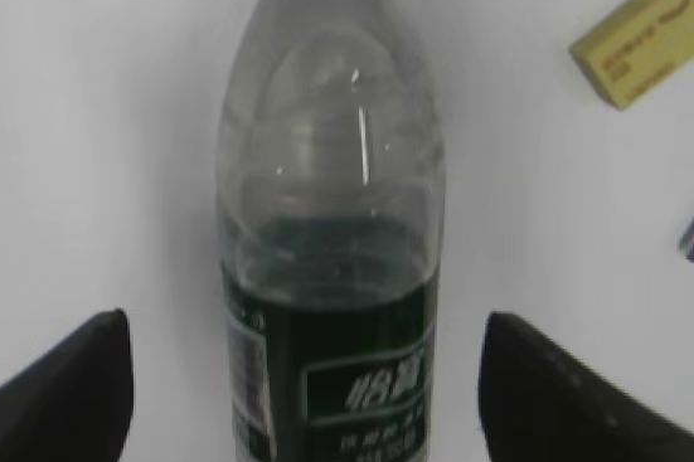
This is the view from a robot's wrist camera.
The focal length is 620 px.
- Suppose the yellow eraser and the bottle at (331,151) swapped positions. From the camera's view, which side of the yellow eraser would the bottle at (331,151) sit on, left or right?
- right
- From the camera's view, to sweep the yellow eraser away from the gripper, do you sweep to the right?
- yes
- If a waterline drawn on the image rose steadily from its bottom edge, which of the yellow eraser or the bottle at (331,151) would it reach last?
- the yellow eraser
